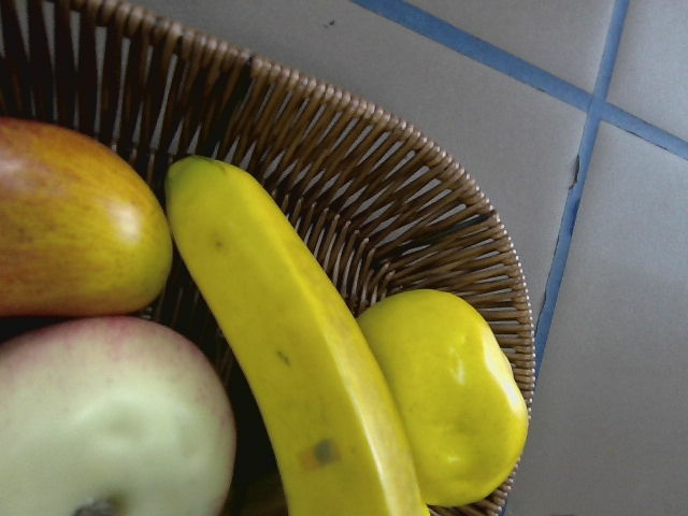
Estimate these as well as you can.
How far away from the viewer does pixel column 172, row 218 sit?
around 14.4 cm
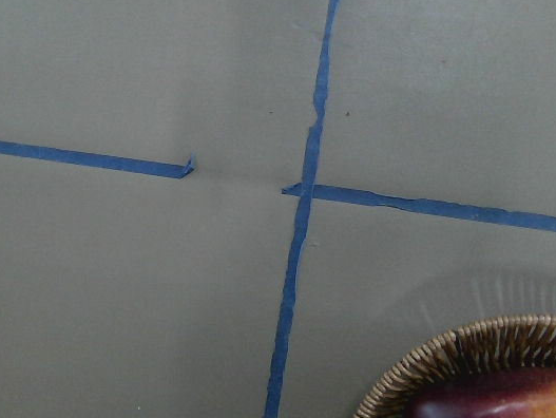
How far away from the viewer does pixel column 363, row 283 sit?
around 33.9 cm
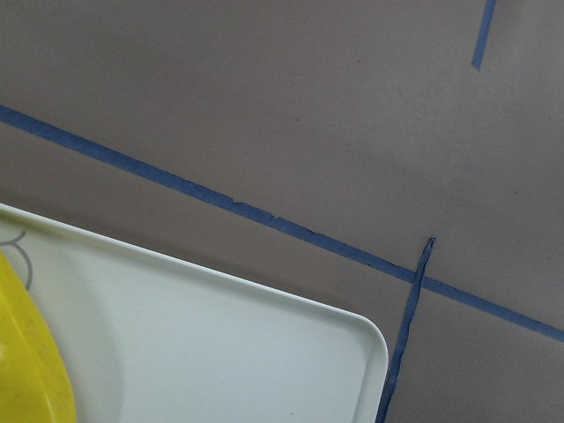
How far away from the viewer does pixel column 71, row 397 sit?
around 23.8 cm
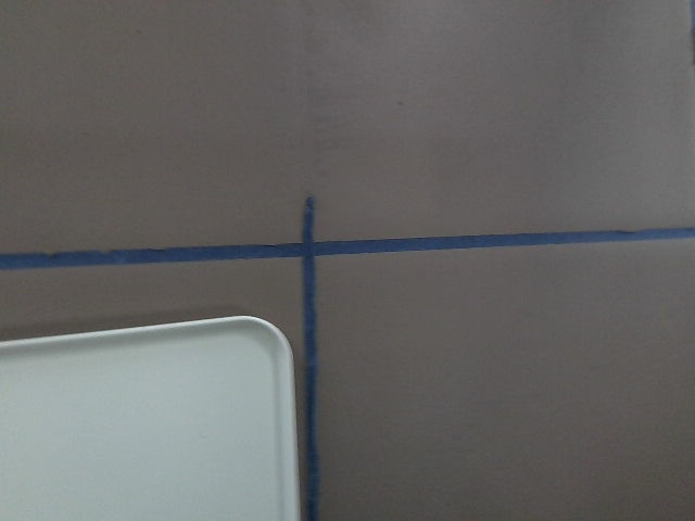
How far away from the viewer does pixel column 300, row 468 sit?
around 36.1 cm
